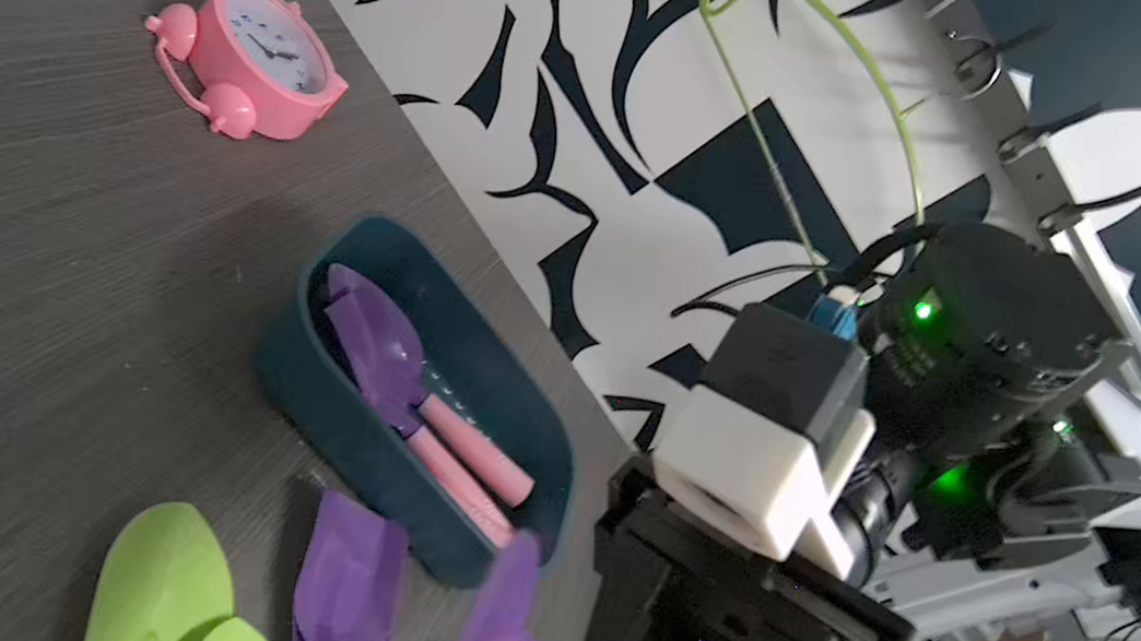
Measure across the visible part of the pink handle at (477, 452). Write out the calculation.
Physical size ~ 10.0 cm
Edges: (423, 402), (526, 497)
Apparent size = sqrt((526 - 423)**2 + (497 - 402)**2) = 140 px
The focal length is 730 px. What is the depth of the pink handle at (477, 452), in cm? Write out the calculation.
Distance = focal length * physical size / apparent size = 730 * 10.0 / 140 = 52.1 cm
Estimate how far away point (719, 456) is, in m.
0.167
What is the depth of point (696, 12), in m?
0.704
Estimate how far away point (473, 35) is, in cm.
77.1
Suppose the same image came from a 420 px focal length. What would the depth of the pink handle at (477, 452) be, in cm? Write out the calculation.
Distance = focal length * physical size / apparent size = 420 * 10.0 / 140 = 30.0 cm
